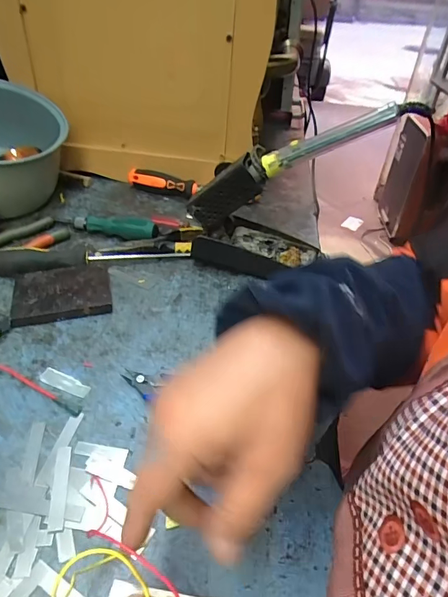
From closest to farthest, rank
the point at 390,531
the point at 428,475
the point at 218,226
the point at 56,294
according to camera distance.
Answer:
the point at 428,475, the point at 390,531, the point at 56,294, the point at 218,226

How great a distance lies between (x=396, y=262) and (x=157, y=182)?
17.06 inches

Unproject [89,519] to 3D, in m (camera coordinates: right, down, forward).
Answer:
(-0.100, 0.165, 0.315)

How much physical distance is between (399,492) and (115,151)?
0.675 meters

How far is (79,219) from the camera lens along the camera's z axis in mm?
600

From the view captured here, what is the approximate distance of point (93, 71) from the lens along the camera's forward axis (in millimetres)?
616

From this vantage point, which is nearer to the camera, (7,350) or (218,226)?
(7,350)

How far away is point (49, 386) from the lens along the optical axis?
1.310ft

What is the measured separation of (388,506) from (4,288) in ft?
1.538

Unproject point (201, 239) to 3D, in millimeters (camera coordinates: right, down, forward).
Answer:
(-28, -74, 527)

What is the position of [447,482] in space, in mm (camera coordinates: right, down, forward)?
(90, 74, 170)

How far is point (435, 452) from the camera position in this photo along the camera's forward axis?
182 millimetres

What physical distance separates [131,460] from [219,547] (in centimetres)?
14.3

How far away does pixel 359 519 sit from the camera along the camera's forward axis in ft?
0.767

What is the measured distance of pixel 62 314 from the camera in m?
0.461

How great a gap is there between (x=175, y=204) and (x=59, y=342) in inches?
12.97

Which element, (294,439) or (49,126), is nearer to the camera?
(294,439)

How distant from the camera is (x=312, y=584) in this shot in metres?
0.294

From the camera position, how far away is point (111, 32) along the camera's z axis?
49.4 centimetres

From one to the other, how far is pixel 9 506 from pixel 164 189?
516mm

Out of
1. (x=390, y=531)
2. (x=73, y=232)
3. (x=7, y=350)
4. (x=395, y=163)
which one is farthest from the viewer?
(x=395, y=163)

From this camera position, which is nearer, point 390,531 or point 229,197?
point 390,531

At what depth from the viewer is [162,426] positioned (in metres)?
0.223
